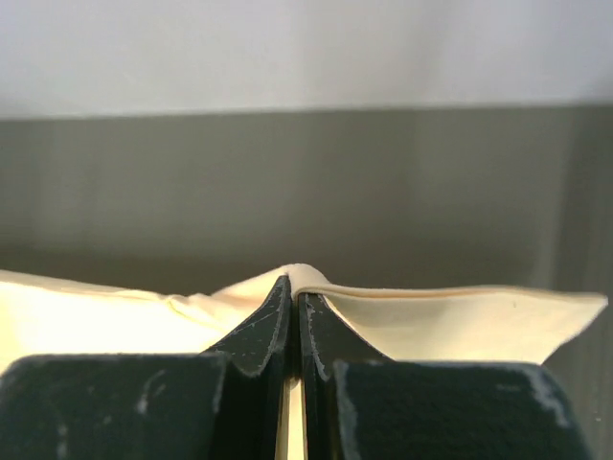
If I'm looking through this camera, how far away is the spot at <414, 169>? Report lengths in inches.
10.5 in.

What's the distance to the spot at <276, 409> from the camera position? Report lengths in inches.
2.0 in.

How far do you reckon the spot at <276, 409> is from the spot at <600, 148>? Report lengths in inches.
10.5 in.

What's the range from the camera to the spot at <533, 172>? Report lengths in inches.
9.4 in.

